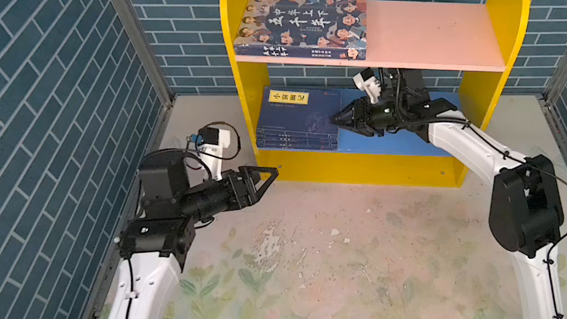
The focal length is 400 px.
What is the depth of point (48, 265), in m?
0.77
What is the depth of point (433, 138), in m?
0.73
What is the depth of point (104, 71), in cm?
96.9
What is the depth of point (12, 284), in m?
0.69
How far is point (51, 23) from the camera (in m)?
0.79
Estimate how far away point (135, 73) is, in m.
1.13
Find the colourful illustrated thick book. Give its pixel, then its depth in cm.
(285, 24), 75.7 cm
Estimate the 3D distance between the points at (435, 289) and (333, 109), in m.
0.46
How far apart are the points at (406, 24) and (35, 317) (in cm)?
89.1
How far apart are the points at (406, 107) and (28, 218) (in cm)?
71.9
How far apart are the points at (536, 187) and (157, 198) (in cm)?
56.7
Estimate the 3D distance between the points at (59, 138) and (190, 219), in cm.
41.9
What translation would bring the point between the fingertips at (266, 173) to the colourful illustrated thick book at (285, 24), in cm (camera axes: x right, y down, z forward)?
3.6, -27.9, -0.3
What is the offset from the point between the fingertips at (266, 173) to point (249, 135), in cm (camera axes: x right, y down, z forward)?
-6.8, -7.0, 15.3
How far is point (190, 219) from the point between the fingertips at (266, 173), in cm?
19.0
